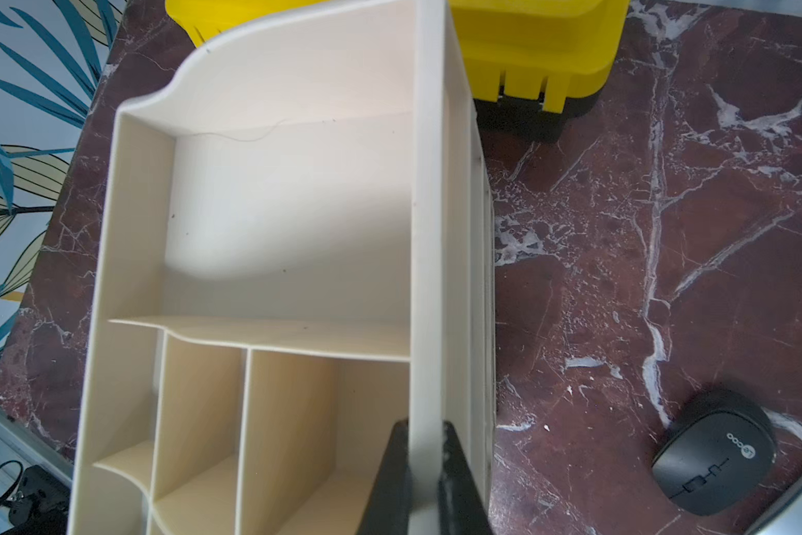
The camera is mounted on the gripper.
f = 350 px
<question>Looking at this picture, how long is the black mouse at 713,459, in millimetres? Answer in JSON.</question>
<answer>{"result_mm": 100}</answer>
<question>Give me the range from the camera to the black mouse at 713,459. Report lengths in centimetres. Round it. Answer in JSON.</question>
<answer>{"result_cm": 28}</answer>
